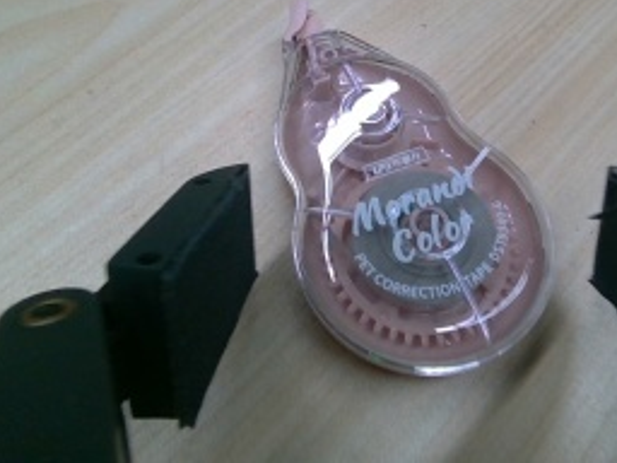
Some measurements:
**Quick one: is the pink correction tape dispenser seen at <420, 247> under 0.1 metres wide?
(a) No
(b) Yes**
(b) Yes

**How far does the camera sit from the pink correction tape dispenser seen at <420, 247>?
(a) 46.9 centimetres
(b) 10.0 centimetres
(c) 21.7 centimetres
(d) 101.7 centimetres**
(b) 10.0 centimetres

